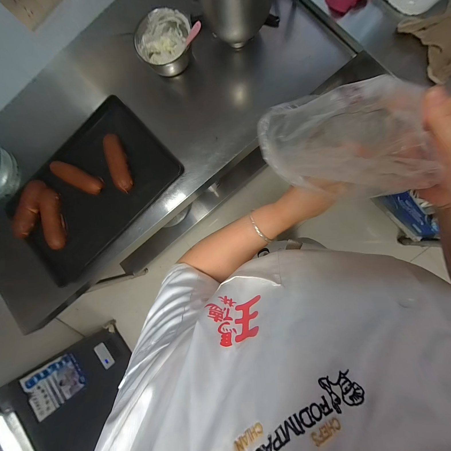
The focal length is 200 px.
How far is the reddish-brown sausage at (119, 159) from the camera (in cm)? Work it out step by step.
Edges: (108, 133), (126, 192)
Actual span ≈ 20.6 cm
Apparent span = √((126 - 108)² + (192 - 133)²) = 62 px
Depth = focal length × actual span / apparent span = 200 × 20.6 / 62 = 66.5 cm
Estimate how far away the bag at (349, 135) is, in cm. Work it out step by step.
Edges: (258, 137), (429, 137)
Actual span ≈ 17.6 cm
Apparent span = 429 - 258 = 171 px
Depth = focal length × actual span / apparent span = 200 × 17.6 / 171 = 20.6 cm
